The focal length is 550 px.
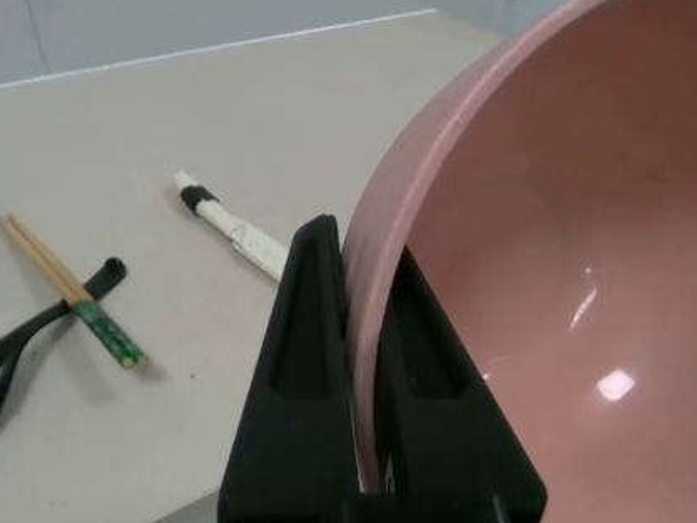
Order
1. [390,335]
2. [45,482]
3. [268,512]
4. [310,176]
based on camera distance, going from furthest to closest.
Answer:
1. [310,176]
2. [45,482]
3. [390,335]
4. [268,512]

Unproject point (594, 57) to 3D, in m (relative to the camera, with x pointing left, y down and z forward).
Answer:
(-0.055, -0.045, 0.126)

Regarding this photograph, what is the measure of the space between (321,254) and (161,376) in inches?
9.94

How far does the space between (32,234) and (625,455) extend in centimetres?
42.6

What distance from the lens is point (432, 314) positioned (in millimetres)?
88

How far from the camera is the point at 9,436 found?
0.277 metres

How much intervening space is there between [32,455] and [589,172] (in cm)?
28.6

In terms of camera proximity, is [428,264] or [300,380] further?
[428,264]

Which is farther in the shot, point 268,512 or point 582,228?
point 582,228

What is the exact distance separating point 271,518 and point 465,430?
0.027m

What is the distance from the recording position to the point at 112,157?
540 millimetres

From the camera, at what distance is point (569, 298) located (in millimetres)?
164

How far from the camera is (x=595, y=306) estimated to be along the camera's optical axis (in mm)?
165

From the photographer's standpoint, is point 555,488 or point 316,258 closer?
point 316,258

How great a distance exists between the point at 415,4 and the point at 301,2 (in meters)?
0.222

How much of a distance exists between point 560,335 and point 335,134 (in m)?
0.482

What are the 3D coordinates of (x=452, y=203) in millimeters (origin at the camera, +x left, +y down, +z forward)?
(-26, -15, 139)

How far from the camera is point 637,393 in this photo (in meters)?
0.163

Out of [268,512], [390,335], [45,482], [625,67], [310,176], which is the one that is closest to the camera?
[268,512]

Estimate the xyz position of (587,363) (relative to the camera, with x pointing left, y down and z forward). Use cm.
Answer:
(-7.0, 3.0, 16.4)

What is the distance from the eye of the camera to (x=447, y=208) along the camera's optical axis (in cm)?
13.9

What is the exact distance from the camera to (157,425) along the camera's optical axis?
0.952 feet

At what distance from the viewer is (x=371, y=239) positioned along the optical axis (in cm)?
9.2
